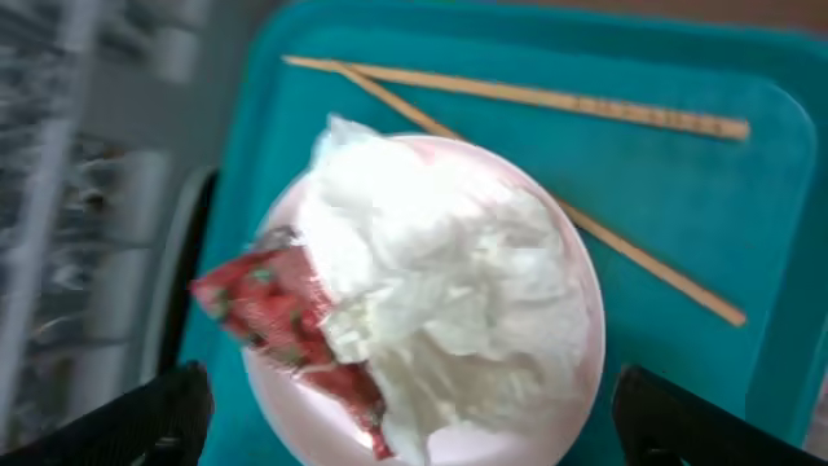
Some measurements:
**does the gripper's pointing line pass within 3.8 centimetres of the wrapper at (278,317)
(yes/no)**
no

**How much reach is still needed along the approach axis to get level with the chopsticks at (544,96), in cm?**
Around 14.2 centimetres forward.

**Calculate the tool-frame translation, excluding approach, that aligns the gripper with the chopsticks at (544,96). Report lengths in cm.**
The alignment correction needed for the chopsticks at (544,96) in gripper coordinates is 6.4 centimetres to the right and 4.6 centimetres up.

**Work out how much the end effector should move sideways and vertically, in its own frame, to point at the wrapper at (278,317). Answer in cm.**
To line the gripper up with the wrapper at (278,317) in its own frame, it should move 6.8 centimetres to the left and 5.8 centimetres down.

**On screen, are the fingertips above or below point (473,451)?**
In the shot, the fingertips are above point (473,451).

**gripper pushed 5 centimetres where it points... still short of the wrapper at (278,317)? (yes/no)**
yes

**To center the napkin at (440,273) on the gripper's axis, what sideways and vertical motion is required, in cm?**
Aligning the claw with the napkin at (440,273) in gripper coordinates takes 1.4 centimetres to the right and 3.1 centimetres down.

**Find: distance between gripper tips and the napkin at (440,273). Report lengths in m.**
The fingertips are 0.109 metres from the napkin at (440,273).

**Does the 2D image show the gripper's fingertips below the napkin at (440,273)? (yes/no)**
Yes.

